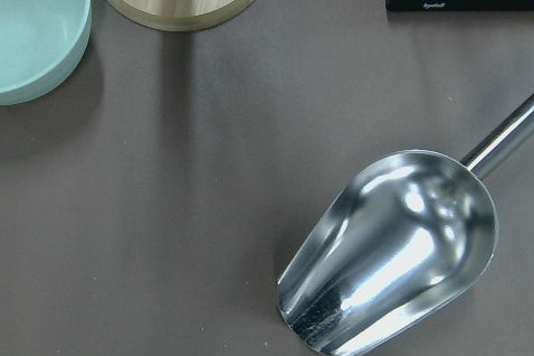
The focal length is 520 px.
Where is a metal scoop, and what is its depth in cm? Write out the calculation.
Location: (406, 239)
Endpoints: (402, 152), (479, 276)
Apparent size = √((479 - 402)² + (276 - 152)²) = 146 px
True size ≈ 9.0 cm
Distance from the camera = focal length × true size / apparent size = 520 × 9.0 / 146 = 32.1 cm
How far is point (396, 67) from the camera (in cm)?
39.2
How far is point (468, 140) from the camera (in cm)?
37.8
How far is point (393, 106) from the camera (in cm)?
38.5
